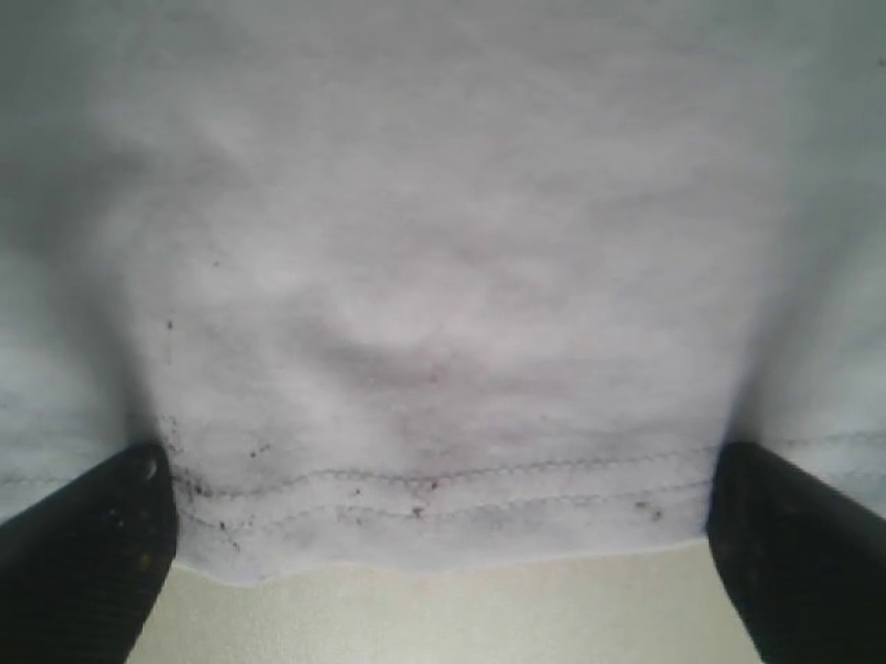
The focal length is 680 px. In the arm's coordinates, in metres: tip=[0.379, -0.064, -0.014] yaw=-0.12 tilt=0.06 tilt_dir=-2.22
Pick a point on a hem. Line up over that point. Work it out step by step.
Hem: pixel (443, 498)
Where the gripper would land: (450, 488)
Gap right in the picture ≈ -0.001 m
Gap up in the picture ≈ -0.002 m
Picture right, in the arm's axes = (cos(yaw), sin(yaw)) = (cos(-0.12), sin(-0.12)) = (0.993, -0.120)
Picture up, in the arm's axes = (-sin(yaw), cos(yaw)) = (0.120, 0.993)
Move = gap right × picture right + gap up × picture up = -0.001 × (0.993, -0.120) + (-0.002) × (0.120, 0.993) = (-0.001, -0.002) m
Target = tip + move = (0.379, -0.064) + (-0.001, -0.002) = (0.378, -0.066) m
Distance to move = √((-0.001)² + (-0.002)²) = 0.002 m
Lined up before moving (within 0.02 m)? 0.002 < 0.02, so yes
